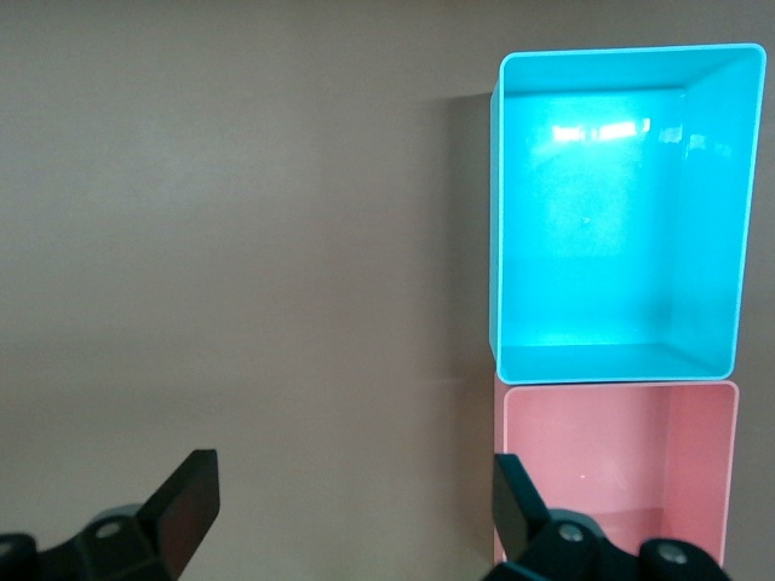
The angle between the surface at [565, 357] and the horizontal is 86 degrees.
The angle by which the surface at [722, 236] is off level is 86 degrees.
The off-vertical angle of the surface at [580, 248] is 89 degrees.
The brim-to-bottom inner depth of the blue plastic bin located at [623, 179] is 0.095 m.
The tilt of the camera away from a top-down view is 9 degrees.
